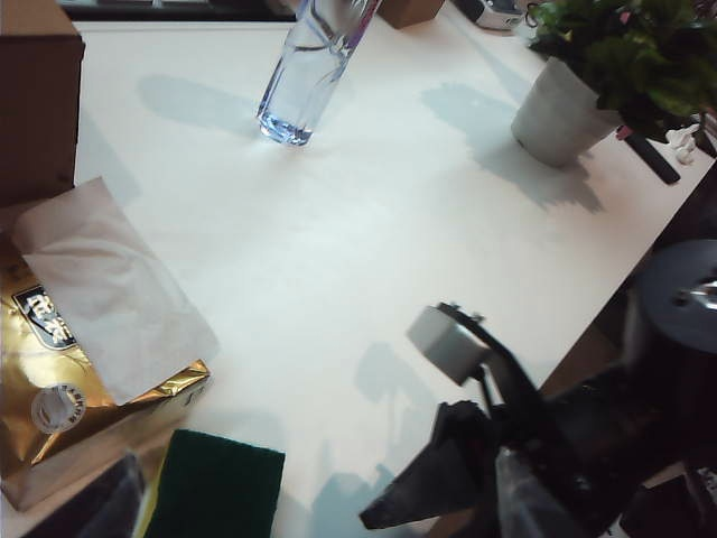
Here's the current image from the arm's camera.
* **finger-to-box located at (40, 44) gap (centimetres):** 23.0
* **required vertical gripper shift to the bottle, wrist frame (centimetres):** up by 3.4
* **wrist cam up-down from the gripper axis to the sponge located at (217, 492) (centimetres):** down by 16.9
